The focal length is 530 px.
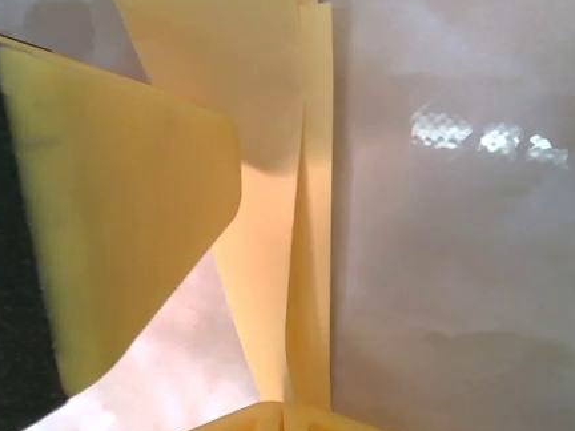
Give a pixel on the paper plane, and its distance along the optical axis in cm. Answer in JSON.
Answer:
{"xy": [254, 104], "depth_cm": 9.0}

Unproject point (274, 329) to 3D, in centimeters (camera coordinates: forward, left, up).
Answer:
(9.6, 0.2, -2.1)

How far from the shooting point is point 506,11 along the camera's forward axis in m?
0.07

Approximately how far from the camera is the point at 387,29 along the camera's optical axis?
7.8cm

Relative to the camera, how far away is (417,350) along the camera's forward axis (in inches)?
3.27

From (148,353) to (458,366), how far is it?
0.226 feet

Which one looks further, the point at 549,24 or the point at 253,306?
the point at 253,306

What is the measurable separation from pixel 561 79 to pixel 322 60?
3.4cm

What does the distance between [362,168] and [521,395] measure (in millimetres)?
41

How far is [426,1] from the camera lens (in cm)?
7.5

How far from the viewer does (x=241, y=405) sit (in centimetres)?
10.4

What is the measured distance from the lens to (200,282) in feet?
0.34

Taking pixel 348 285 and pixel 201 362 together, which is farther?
pixel 201 362

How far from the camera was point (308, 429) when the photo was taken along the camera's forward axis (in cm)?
7.8

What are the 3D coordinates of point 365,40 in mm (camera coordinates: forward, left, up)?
(80, -12, 27)

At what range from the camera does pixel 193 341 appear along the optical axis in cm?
10.9

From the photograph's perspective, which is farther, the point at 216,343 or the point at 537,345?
the point at 216,343

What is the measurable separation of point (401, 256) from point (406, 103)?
0.02 meters
